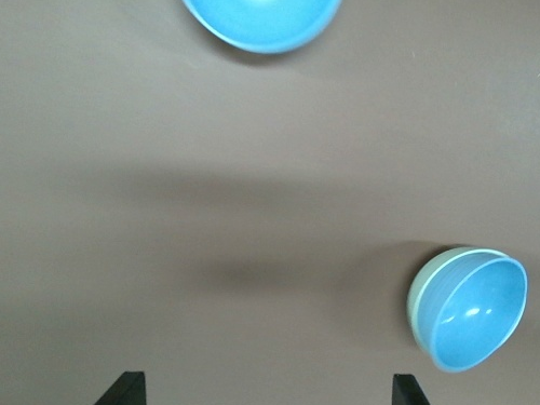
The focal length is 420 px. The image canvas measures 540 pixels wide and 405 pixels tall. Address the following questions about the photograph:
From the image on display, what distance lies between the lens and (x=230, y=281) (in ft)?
1.45

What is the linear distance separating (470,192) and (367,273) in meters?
0.15

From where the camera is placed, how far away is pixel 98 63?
381 millimetres

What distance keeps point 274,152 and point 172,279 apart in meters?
0.17

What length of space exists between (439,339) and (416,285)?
0.07 meters

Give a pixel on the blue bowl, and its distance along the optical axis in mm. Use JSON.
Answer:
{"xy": [475, 313], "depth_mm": 459}

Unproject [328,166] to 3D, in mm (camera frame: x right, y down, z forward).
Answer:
(61, -36, 431)

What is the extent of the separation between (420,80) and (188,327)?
35.4 cm

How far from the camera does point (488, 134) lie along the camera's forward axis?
449 mm

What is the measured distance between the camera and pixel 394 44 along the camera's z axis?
0.41 m

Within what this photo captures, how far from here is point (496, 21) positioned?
1.388 ft

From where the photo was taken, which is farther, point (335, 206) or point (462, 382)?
point (462, 382)

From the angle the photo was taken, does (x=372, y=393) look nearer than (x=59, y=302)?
No

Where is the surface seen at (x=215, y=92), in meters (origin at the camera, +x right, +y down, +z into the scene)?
(-0.050, -0.102, 0.400)

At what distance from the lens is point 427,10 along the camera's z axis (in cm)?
41.1

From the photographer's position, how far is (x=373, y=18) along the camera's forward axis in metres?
0.41

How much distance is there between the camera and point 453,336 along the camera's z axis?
1.485 feet
